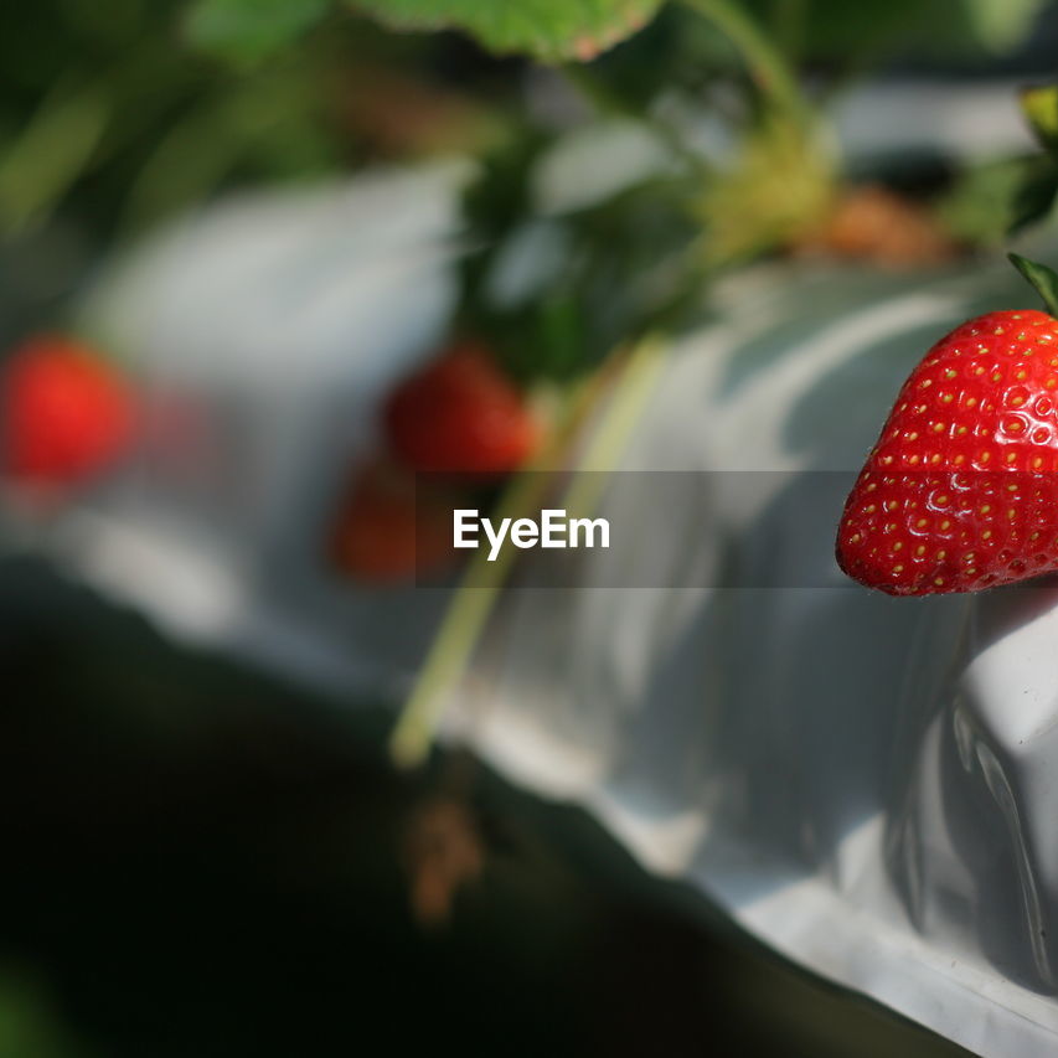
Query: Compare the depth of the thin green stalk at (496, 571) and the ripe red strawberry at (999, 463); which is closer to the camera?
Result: ripe red strawberry
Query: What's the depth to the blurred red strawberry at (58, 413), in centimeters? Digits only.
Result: 46.7
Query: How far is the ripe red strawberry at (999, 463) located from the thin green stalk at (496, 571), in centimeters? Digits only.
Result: 11.9
